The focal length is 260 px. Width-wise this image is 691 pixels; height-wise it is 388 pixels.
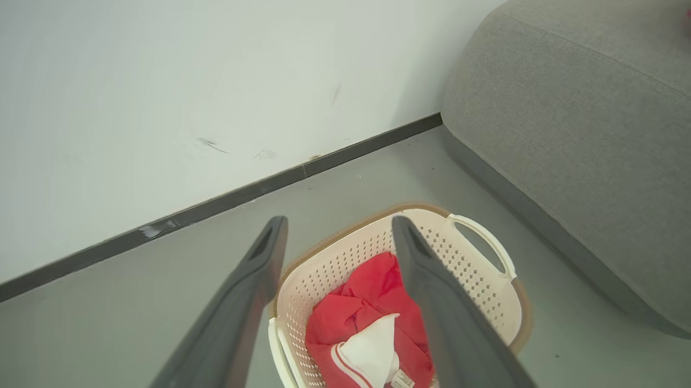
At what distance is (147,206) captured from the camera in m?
0.514

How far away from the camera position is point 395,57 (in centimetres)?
52.1

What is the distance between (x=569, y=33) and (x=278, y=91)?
441 millimetres

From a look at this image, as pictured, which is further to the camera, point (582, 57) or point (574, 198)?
point (574, 198)

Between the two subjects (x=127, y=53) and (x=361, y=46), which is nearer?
(x=127, y=53)

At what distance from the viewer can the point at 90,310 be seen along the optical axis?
481 millimetres

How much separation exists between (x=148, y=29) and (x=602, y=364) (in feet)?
2.667

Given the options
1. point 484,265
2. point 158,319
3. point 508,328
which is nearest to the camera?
point 508,328

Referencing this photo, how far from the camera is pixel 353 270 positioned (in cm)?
45.1

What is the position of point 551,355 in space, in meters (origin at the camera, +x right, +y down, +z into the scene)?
(0.323, 0.237, 0.395)

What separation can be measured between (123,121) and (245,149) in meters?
0.194

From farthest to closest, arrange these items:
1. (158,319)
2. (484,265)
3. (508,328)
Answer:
1. (158,319)
2. (484,265)
3. (508,328)

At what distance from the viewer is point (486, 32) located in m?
0.425

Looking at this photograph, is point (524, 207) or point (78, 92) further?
point (524, 207)

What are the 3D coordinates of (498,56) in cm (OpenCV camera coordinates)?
(24.5, -23.9, 41.0)

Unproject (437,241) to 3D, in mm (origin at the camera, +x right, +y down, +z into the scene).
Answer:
(146, 57, 417)

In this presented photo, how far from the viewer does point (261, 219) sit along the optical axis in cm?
59.1

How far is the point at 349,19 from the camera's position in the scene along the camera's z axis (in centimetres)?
42.6

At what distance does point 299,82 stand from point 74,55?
1.009 feet

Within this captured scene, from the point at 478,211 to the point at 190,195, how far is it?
61.7 centimetres

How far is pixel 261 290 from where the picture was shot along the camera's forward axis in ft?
0.251

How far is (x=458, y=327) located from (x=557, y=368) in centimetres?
49.2

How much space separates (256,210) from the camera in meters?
0.606
